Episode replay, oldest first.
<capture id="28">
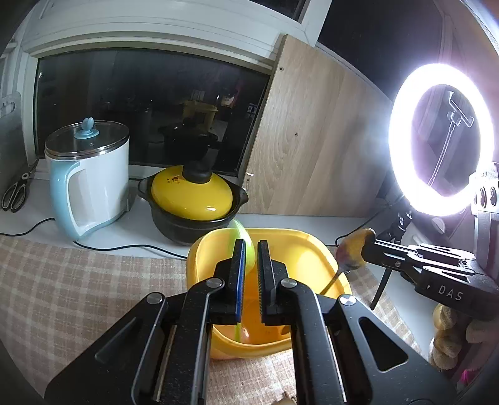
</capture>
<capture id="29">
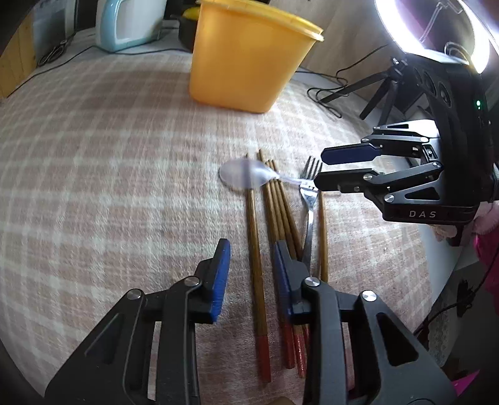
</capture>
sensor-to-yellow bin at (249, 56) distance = 16 cm
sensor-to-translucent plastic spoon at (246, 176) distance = 19 cm
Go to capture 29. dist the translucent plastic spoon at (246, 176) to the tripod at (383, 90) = 35 cm
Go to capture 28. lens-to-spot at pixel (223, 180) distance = 36 cm
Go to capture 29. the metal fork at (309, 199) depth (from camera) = 20 cm
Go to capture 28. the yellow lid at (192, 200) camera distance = 28 cm
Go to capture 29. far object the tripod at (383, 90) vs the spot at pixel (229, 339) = the tripod at (383, 90)
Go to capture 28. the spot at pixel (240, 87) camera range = 39 cm
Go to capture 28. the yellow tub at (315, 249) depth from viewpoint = 20 cm
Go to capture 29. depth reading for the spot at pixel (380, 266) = 20 cm
